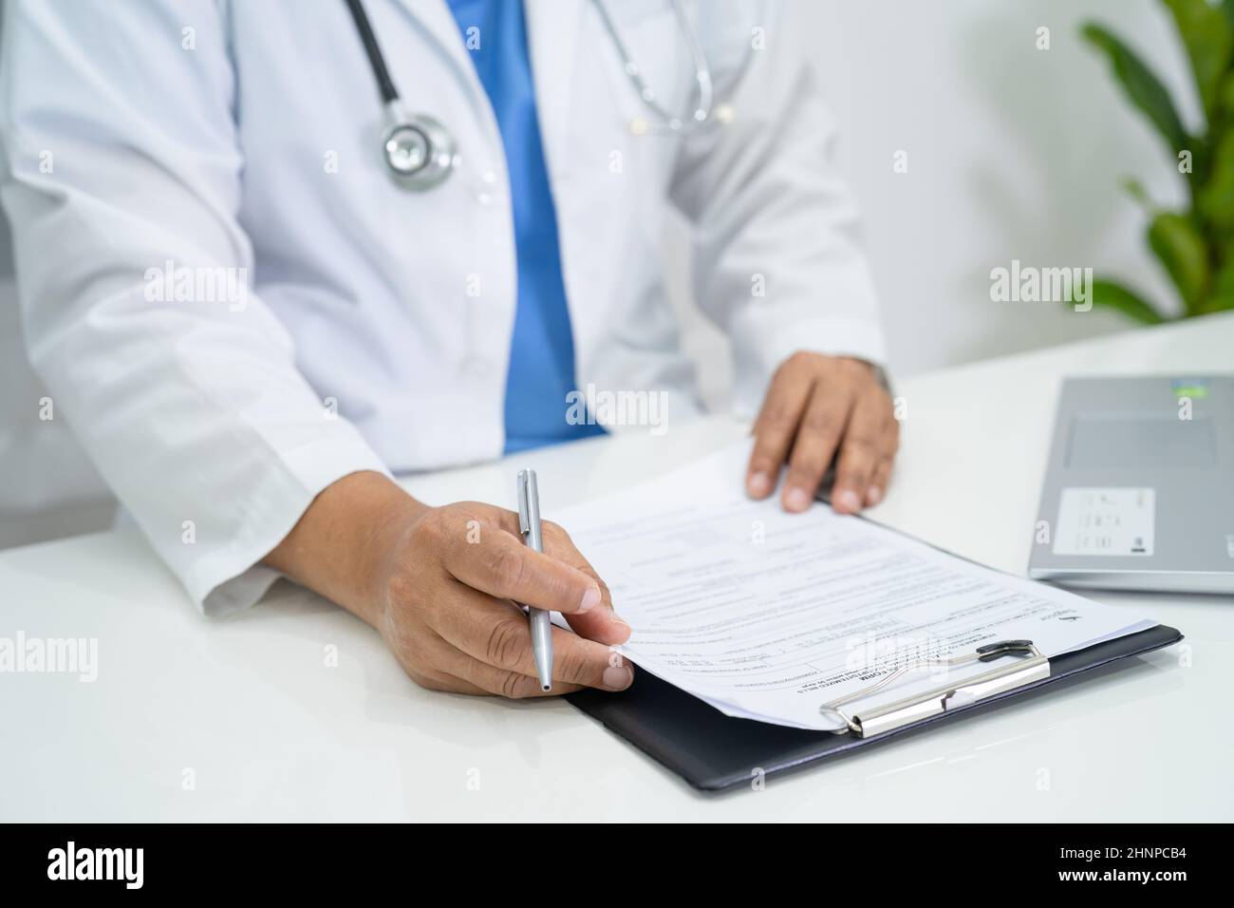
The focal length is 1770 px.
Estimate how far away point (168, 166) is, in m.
1.131
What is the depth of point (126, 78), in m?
1.131
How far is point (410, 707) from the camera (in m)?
0.886
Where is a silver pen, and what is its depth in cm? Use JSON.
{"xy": [538, 546], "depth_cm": 87.9}
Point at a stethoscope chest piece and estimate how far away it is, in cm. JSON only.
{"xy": [418, 148], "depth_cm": 121.8}
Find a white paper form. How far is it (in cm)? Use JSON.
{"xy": [800, 595], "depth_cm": 95.2}
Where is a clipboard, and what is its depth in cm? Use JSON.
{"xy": [794, 748], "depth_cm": 80.0}
